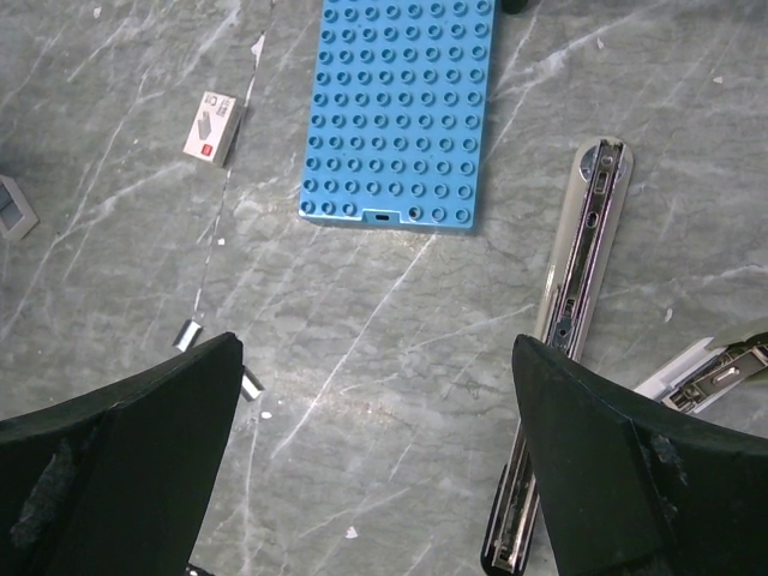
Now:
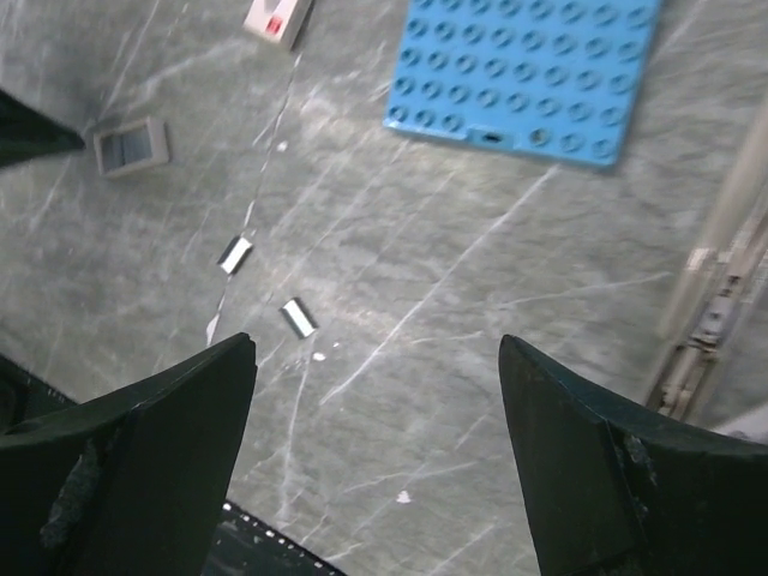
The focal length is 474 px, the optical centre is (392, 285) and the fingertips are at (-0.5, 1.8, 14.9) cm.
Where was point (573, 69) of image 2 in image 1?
[431, 161]
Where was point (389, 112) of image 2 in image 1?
[301, 205]
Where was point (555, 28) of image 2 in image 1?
[414, 134]
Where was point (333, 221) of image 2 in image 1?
[267, 297]
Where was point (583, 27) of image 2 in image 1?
[434, 131]
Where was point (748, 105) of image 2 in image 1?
[563, 173]
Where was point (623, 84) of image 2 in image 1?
[469, 169]
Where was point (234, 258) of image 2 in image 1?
[187, 338]
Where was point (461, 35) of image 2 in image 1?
[348, 144]
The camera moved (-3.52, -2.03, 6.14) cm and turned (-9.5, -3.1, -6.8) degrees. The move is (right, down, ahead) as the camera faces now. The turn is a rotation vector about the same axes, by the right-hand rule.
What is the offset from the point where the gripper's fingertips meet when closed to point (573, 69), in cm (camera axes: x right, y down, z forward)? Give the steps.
In image 1: (431, 161)
Lens distortion: small
With the camera's turn undone = (431, 161) rotated by (9.5, 3.1, 6.8) degrees = (480, 79)
Shift in x = 480 - 573 = -93 px
Pixels from centre = 480 - 392 = 88 px
Depth = (focal length * move right - pixels from centre * move ahead) / shift = (474 * (-3.52) - 88 * 6.14) / (-93) = (-1668.48 - 540.32) / (-93) = -2208.8 / (-93) = 23.8 cm
Right of the camera ~ 9.2 cm
Down from the camera ~ -11.0 cm
Offset = (right, down, depth) - fingertips = (9.2, -11.0, 23.8) - (-0.5, 1.8, 14.9) = (9.7, -12.8, 8.9) cm
If I closed now, would that point be between the fingertips? no
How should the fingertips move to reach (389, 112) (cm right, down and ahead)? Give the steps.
In image 1: (301, 205)
Lens distortion: small
With the camera's turn undone = (301, 205) rotated by (9.5, 3.1, 6.8) degrees = (339, 113)
Shift in x = 339 - 389 = -50 px
Pixels from centre = 339 - 392 = -53 px
Depth = (focal length * move right - pixels from centre * move ahead) / shift = (474 * (-3.52) - (-53) * 6.14) / (-50) = (-1668.48 - (-325.42)) / (-50) = -1343.06 / (-50) = 26.9 cm
Right of the camera = (x - centre x) * depth / focal length = (389 - 392) * 26.9 / 474 = -0.2 cm
Down from the camera = (y - centre y) * depth / focal length = (112 - 285) * 26.9 / 474 = -9.8 cm
Offset = (right, down, depth) - fingertips = (-0.2, -9.8, 26.9) - (-0.5, 1.8, 14.9) = (0.3, -11.6, 12.0) cm
If I closed now, would that point be between the fingertips? no
